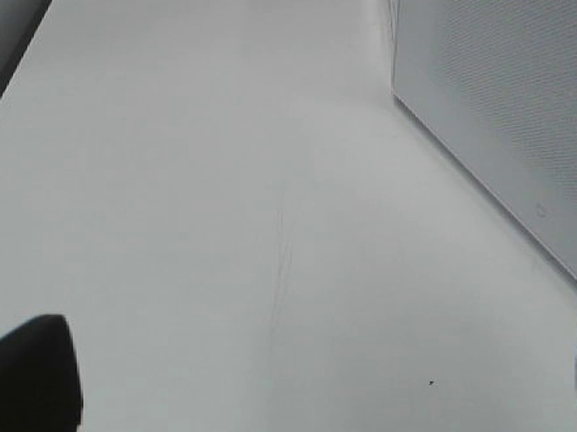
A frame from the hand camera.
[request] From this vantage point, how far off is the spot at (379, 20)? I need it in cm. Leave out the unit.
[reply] 62.2
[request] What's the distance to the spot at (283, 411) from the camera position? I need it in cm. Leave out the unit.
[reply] 37.6
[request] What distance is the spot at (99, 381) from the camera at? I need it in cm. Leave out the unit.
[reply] 39.8
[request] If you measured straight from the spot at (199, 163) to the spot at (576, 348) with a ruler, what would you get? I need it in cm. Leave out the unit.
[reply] 30.1
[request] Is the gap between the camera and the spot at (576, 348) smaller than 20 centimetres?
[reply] no
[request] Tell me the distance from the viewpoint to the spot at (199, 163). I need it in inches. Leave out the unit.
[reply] 20.2
